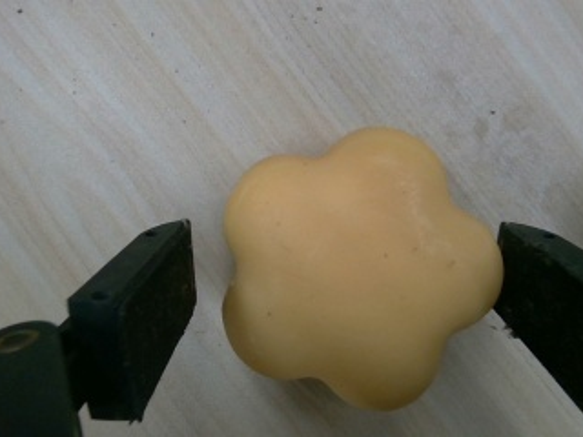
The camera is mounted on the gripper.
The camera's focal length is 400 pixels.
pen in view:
No
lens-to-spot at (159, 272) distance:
7.7 centimeters
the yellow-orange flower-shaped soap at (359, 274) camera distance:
7.5 centimeters
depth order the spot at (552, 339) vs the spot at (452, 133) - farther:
The spot at (452, 133)
